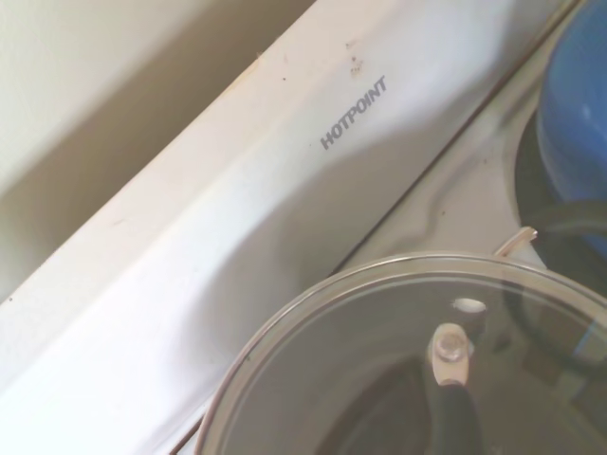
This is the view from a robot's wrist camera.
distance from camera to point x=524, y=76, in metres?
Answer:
The depth is 0.335 m.
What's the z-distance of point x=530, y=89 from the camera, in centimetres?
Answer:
Approximately 33.1 cm.
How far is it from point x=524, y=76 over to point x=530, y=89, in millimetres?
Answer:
Roughly 10 mm.
